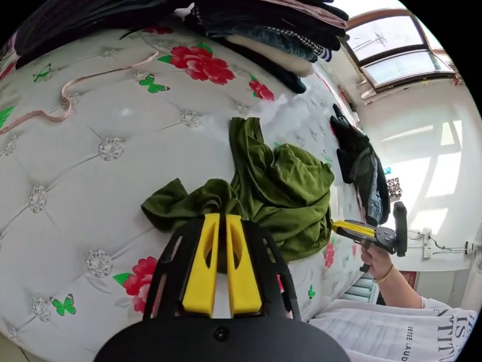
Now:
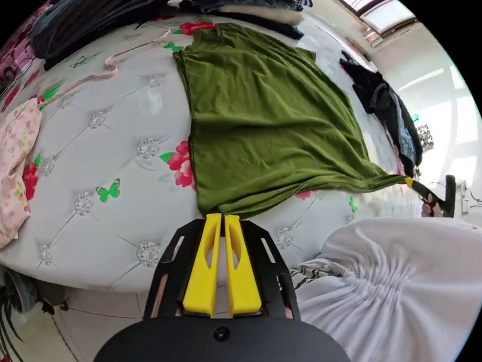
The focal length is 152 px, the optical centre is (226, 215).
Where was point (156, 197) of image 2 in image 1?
[115, 321]
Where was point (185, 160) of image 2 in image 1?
[144, 283]
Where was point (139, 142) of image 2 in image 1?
[88, 253]
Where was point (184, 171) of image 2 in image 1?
[143, 296]
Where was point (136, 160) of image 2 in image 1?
[88, 277]
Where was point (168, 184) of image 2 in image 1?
[126, 309]
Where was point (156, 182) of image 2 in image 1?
[113, 305]
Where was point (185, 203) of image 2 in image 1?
hidden
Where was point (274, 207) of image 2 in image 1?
hidden
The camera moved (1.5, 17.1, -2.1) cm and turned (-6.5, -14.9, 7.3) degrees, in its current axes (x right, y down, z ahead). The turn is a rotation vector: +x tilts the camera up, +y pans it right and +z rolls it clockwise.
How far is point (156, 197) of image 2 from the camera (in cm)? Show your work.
In image 1: (115, 321)
Lens distortion: too large to triangulate
Depth ~ 21.7 cm
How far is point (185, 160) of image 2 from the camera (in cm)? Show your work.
In image 1: (144, 283)
Lens distortion: too large to triangulate
Depth ~ 23.2 cm
